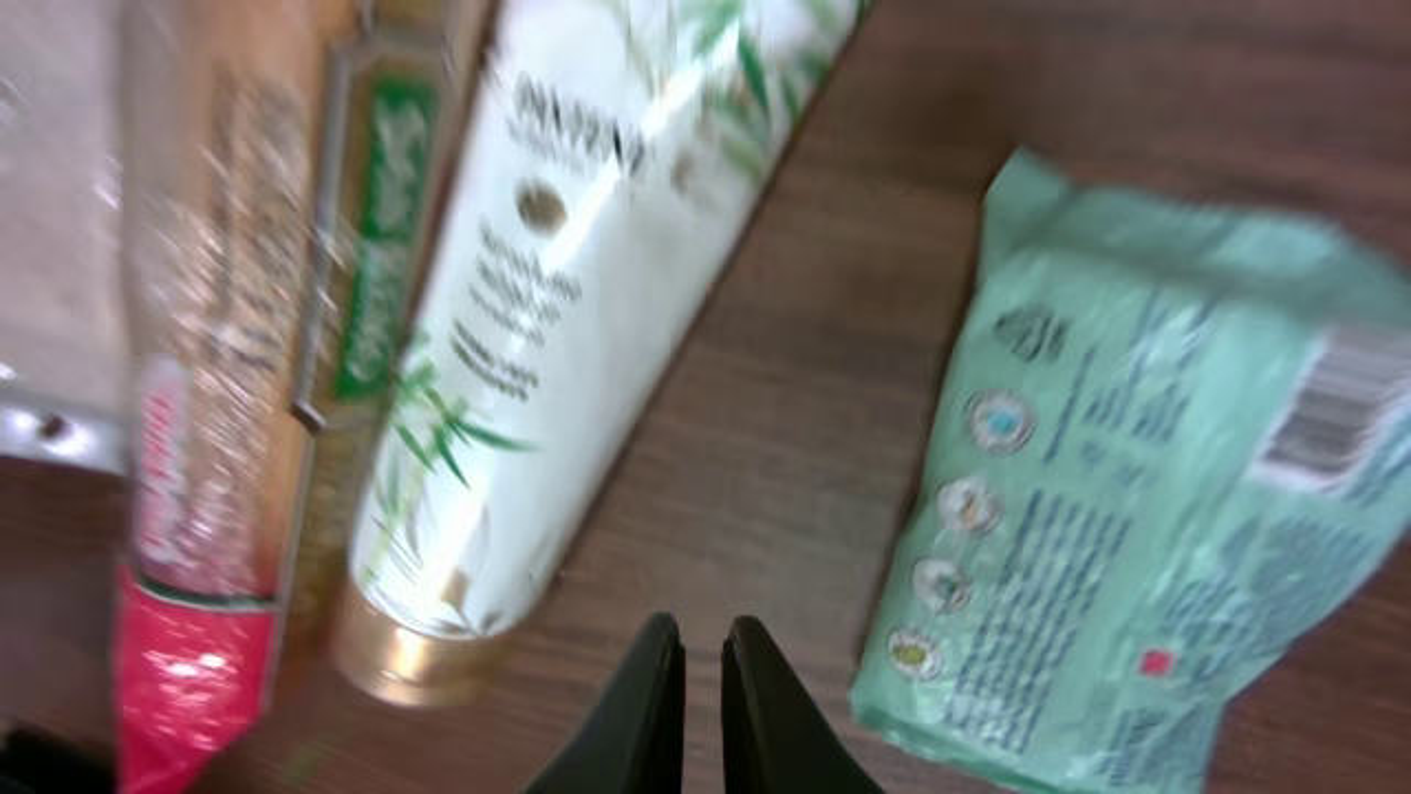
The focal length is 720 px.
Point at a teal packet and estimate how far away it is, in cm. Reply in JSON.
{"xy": [1162, 508], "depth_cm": 12.5}
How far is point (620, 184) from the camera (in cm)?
13.5
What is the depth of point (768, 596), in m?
0.19
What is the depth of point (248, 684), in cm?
17.7
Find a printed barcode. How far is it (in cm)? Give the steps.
Position in the image: (1354, 387)
Edges: (1298, 489), (1388, 332)
Span in the image = √((1388 − 1298)² + (489 − 332)²) = 181 px
Real span ≈ 2.7 cm
Distance from the camera = focal length × real span ÷ span in the image = 720 × 2.7 ÷ 181 = 10.7 cm
